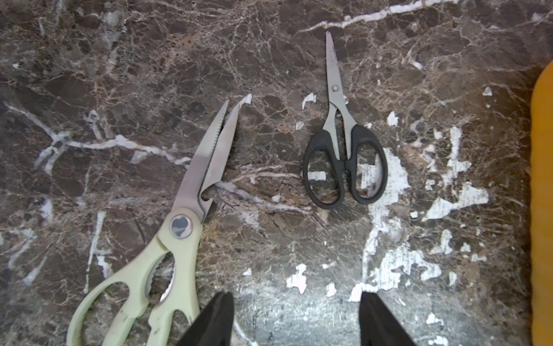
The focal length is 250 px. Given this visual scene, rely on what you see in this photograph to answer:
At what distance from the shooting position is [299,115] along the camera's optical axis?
0.180 m

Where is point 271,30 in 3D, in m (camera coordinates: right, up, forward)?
(-0.003, 0.097, 0.181)

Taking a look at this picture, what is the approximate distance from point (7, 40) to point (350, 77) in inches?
9.88

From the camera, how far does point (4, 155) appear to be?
198 mm

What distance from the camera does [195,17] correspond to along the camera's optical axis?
186 millimetres

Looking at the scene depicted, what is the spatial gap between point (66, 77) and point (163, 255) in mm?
139

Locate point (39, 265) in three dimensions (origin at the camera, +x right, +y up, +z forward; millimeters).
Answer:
(-166, -61, 196)

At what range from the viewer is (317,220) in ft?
0.588

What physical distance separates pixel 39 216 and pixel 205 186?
12.3 centimetres

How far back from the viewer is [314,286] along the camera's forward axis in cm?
18.0

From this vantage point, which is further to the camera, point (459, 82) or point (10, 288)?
point (10, 288)

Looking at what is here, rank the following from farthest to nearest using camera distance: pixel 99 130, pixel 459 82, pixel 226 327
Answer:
pixel 99 130, pixel 459 82, pixel 226 327

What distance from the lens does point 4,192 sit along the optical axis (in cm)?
19.8

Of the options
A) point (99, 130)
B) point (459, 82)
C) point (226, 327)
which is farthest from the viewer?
point (99, 130)

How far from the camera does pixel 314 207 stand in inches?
7.07

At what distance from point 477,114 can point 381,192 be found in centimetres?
8.9

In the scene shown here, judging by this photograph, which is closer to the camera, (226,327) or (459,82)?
(226,327)

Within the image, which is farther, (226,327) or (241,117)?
(241,117)

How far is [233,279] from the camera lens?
185 mm

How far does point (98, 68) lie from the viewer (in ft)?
0.629

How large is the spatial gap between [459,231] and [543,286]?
0.180 ft

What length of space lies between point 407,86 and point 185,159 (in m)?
0.166

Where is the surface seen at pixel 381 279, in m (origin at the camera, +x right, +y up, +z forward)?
(0.074, -0.069, 0.176)
